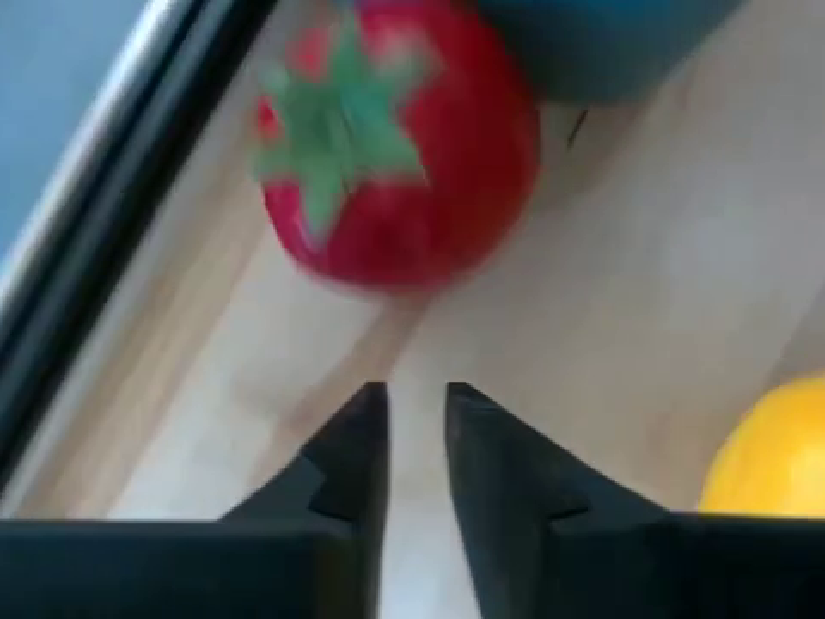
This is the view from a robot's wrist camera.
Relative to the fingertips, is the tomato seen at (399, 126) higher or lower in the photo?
higher

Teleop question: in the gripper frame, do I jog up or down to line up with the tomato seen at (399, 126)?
up

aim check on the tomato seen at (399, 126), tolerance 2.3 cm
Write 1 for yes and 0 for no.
0

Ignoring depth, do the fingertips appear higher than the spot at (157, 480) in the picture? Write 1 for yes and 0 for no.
1

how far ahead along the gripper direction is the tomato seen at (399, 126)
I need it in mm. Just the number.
19

